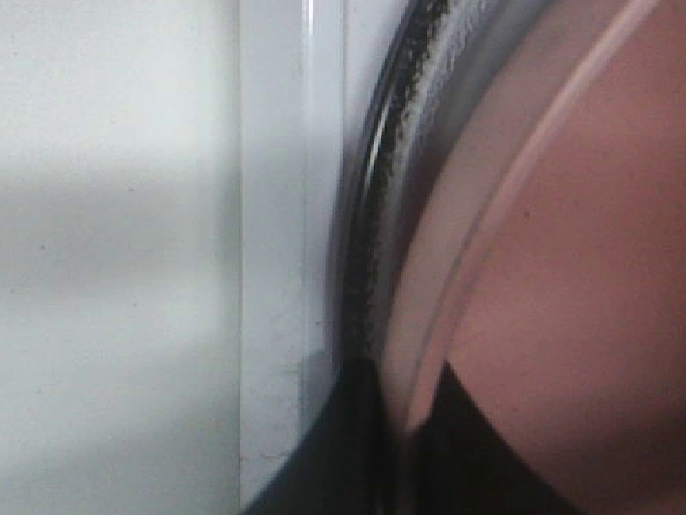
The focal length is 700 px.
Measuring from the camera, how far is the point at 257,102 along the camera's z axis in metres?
0.136

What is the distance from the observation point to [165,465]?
0.557 ft

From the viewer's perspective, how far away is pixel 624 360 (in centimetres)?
12.6

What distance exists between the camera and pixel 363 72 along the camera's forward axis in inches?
5.01

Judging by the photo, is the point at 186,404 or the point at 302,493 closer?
the point at 302,493

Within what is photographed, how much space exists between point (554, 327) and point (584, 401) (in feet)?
0.058

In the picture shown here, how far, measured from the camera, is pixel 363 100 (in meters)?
0.128

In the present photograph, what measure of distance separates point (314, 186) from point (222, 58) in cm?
5.2

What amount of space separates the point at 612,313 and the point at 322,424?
58mm

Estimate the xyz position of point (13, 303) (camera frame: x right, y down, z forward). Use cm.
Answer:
(-6.6, 0.9, 14.6)

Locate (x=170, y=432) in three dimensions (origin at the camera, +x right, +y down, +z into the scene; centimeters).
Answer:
(-4.0, 4.1, 16.9)

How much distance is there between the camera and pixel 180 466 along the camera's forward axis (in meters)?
0.172

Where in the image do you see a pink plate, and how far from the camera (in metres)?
(589, 263), 0.115 metres

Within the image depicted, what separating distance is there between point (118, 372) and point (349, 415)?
8.1 centimetres

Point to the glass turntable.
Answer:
(421,107)

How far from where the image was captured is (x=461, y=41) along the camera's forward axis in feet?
0.401

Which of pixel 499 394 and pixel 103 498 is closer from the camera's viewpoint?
pixel 499 394

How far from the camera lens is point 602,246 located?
115mm

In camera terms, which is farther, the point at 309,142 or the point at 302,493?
the point at 309,142
